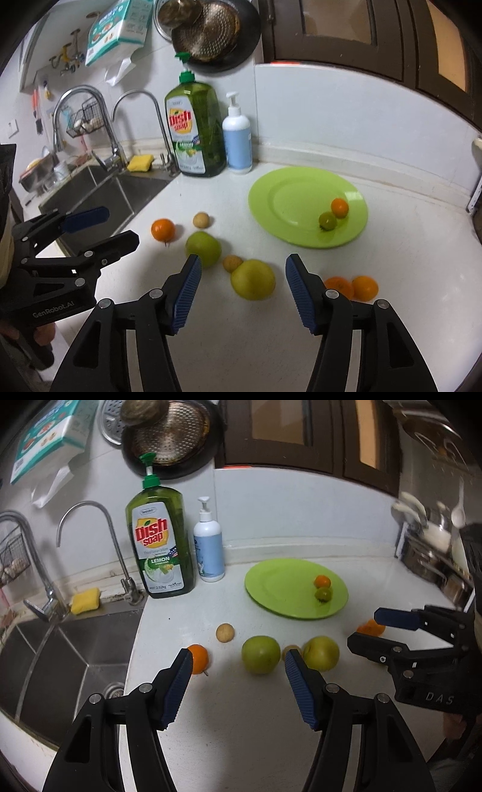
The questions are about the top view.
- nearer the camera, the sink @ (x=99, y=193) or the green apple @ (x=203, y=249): the green apple
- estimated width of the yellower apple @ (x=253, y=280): 0.050 metres
